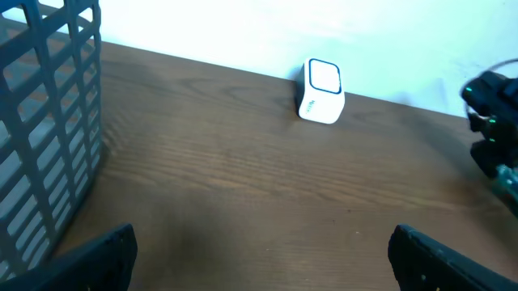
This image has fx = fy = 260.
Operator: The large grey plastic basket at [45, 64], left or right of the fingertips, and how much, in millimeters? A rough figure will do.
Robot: left by 128
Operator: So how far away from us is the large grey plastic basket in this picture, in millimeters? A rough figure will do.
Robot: 155
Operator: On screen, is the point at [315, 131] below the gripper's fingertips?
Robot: no
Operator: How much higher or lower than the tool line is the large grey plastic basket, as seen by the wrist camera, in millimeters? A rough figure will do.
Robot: up by 48
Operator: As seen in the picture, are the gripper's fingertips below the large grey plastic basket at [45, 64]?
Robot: yes
